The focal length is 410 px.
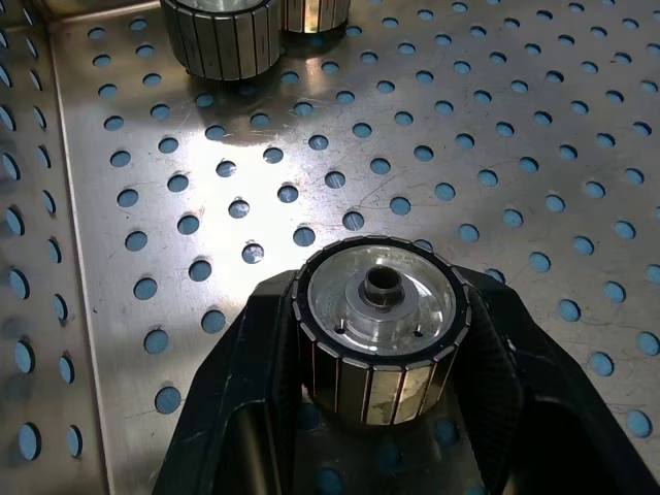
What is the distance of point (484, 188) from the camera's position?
0.131 meters

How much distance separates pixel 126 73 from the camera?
0.482 ft

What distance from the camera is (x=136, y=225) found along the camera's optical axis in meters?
0.119

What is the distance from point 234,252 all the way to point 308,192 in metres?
0.030

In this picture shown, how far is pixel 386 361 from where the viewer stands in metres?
0.072

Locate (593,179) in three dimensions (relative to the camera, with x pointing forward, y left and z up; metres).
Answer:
(0.133, -0.089, 0.022)

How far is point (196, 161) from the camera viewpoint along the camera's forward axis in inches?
5.16

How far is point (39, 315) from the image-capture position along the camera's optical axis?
3.75 inches

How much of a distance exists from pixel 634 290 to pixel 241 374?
0.113m

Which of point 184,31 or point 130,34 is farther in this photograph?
point 130,34

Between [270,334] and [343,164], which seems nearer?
[270,334]

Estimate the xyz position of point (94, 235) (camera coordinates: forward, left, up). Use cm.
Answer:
(11.7, 6.7, 0.3)

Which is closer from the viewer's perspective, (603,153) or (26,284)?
(26,284)

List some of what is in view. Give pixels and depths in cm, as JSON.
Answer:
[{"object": "metal rollers", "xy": [380, 330], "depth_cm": 7.6}]

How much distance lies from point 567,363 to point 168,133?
0.422ft

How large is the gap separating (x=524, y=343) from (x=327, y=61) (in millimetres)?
127

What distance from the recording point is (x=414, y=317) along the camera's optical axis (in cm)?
7.8

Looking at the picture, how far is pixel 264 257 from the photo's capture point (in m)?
0.117
